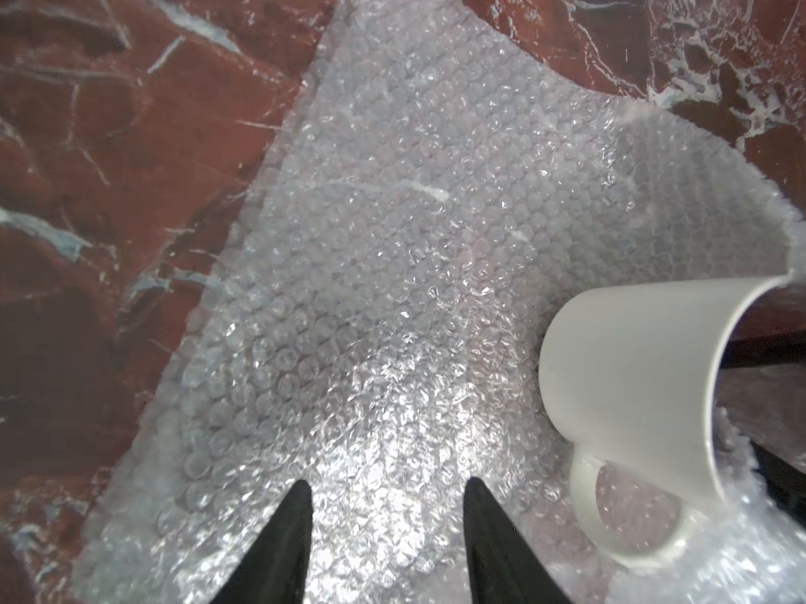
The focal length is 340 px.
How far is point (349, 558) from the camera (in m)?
0.151
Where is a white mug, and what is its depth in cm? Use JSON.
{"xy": [635, 343], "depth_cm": 12.9}
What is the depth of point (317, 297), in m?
0.156
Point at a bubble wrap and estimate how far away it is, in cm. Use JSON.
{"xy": [464, 190], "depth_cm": 18.0}
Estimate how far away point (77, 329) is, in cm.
13.1
